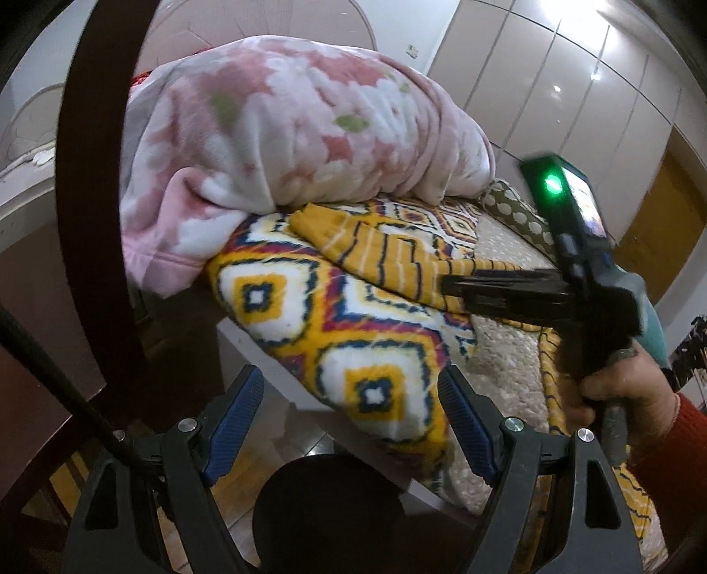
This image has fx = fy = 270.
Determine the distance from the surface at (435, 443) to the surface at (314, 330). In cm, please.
Approximately 12.5 cm
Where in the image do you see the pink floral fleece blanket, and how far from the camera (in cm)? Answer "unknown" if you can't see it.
(287, 124), 23.4 cm
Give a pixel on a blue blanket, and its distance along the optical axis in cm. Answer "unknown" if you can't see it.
unknown
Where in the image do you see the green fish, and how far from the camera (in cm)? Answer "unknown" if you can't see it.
unknown
